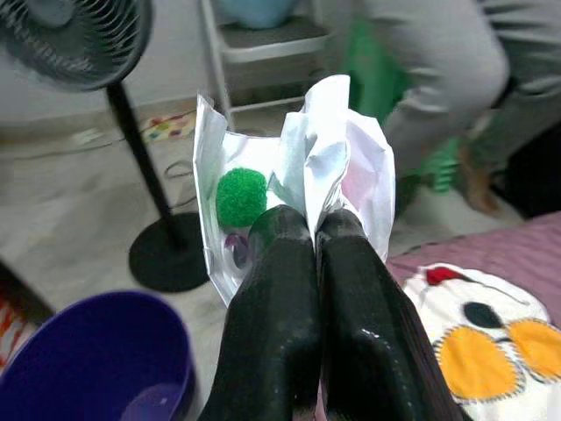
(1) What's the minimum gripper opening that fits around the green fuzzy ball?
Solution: 16 millimeters
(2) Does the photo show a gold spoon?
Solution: Nope
